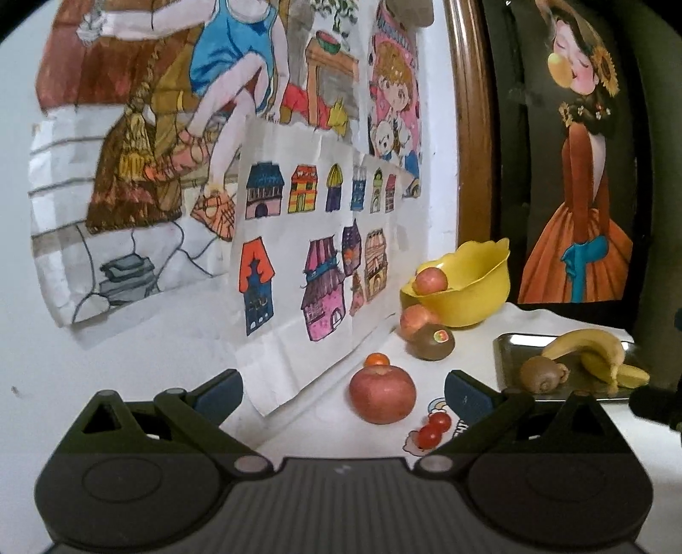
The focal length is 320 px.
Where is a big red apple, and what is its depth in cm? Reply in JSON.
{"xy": [382, 395], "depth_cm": 30.9}
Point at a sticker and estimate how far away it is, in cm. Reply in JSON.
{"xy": [442, 336], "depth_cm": 44.3}
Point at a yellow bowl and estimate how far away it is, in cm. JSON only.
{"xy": [473, 293], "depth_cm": 48.6}
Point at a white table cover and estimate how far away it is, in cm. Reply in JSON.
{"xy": [323, 421], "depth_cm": 33.2}
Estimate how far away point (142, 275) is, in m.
0.173
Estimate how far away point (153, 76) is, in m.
0.138
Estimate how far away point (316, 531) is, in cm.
4.1
